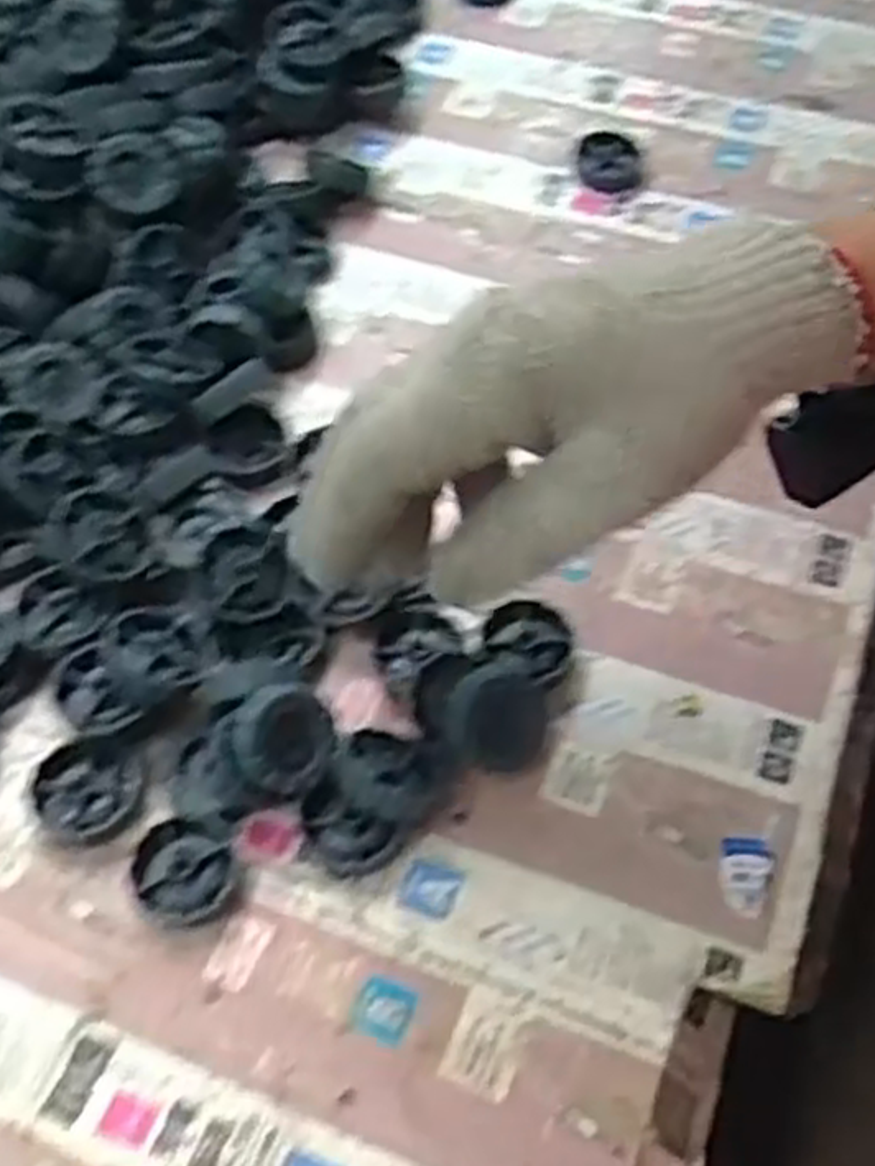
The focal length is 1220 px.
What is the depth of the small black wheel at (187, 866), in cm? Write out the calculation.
Opposite edges: (129, 873), (244, 873)
True size ≈ 4.1 cm
Size in pixels = 244 - 129 = 115 px
Depth = focal length · true size / size in pixels = 1220 · 4.1 / 115 = 43.5 cm
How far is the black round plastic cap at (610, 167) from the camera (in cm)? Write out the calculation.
Opposite edges: (574, 163), (644, 163)
True size ≈ 3.6 cm
Size in pixels = 644 - 574 = 70 px
Depth = focal length · true size / size in pixels = 1220 · 3.6 / 70 = 62.7 cm
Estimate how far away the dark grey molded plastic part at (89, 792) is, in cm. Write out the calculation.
Opposite edges: (30, 792), (147, 792)
True size ≈ 4.2 cm
Size in pixels = 147 - 30 = 117 px
Depth = focal length · true size / size in pixels = 1220 · 4.2 / 117 = 43.8 cm
